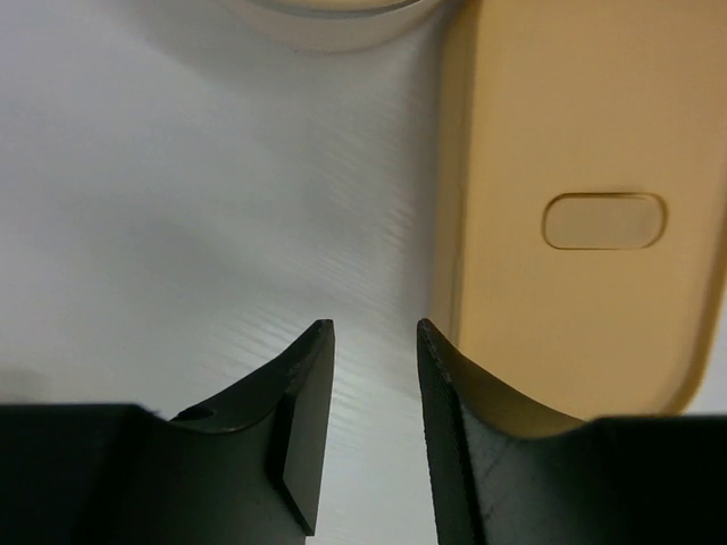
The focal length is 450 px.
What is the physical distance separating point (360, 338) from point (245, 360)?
2.13 inches

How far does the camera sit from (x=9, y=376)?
19.7cm

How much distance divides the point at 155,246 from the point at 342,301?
0.273 feet

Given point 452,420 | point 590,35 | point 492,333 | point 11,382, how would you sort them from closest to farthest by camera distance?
point 452,420
point 590,35
point 492,333
point 11,382

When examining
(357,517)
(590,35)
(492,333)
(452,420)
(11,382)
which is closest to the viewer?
(452,420)

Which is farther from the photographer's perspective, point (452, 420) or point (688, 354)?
point (688, 354)

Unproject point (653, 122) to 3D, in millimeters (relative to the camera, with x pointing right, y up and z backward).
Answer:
(94, 50, -144)

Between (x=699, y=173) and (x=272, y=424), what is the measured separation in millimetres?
162

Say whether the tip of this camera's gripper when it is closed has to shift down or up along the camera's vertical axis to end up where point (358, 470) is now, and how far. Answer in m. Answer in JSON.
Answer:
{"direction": "down", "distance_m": 0.083}

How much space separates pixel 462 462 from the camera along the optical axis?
6.9 cm

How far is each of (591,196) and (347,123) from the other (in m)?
0.096

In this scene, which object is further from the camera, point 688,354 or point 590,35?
point 688,354

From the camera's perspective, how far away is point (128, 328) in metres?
0.196

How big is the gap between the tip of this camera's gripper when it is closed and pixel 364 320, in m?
0.056

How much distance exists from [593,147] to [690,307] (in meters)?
0.074

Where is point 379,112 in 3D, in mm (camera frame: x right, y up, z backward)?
(4, 65, -179)

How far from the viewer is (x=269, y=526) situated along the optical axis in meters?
0.076

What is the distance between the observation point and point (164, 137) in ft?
0.572

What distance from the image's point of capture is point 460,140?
15.3 centimetres

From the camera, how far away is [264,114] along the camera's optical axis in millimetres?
175

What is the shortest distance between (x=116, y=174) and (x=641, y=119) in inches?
7.63

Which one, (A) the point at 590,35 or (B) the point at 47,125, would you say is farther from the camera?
(B) the point at 47,125

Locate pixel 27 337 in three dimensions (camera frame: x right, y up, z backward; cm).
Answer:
(-15.0, -2.8, -19.3)

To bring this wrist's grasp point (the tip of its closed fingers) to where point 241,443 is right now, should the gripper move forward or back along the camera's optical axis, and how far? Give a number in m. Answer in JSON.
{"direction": "back", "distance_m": 0.093}

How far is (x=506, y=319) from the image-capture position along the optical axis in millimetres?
160

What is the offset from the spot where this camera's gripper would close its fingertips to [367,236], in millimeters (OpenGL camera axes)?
(-2, 35, -44)

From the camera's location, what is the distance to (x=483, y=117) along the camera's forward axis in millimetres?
139
